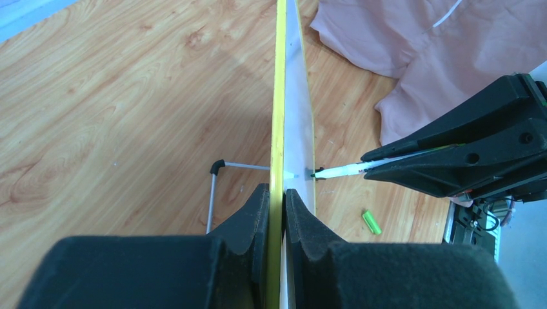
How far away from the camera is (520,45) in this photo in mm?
408

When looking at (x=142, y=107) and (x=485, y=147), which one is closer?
(x=485, y=147)

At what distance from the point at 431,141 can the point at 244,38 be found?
37.5cm

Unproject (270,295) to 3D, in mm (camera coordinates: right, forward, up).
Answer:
(-3, 102, -51)

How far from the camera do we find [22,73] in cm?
33.7

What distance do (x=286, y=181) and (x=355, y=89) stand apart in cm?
45.5

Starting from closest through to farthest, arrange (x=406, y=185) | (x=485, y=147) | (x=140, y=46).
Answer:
(x=485, y=147) < (x=406, y=185) < (x=140, y=46)

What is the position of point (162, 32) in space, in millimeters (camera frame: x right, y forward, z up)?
(-181, 430, 195)

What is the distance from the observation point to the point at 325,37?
53.4 cm

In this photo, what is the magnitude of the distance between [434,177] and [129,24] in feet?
1.490

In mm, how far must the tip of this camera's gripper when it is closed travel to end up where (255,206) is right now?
41

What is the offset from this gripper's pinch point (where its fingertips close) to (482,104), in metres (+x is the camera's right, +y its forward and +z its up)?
(0.151, 0.054, 0.057)

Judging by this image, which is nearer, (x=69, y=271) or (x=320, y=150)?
(x=69, y=271)

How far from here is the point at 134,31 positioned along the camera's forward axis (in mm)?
413

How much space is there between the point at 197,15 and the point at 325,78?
25.1 cm

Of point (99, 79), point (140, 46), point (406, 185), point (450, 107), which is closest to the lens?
point (406, 185)

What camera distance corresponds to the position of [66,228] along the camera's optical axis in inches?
11.87

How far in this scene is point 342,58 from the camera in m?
0.567

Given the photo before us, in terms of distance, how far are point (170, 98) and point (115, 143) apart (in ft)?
0.321

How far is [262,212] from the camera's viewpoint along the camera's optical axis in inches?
4.02

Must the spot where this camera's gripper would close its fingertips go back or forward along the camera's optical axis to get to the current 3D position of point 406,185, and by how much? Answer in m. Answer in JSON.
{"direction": "forward", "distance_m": 0.099}

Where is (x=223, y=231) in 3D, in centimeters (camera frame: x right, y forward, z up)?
(-1.7, 8.5, -2.3)

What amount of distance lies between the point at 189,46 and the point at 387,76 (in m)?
0.411

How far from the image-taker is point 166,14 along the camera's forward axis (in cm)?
44.4

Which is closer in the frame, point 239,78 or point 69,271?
point 69,271

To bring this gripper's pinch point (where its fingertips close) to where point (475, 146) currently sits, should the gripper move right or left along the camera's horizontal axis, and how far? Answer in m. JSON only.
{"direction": "right", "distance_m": 0.144}

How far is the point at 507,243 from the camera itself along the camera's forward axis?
55.1 centimetres
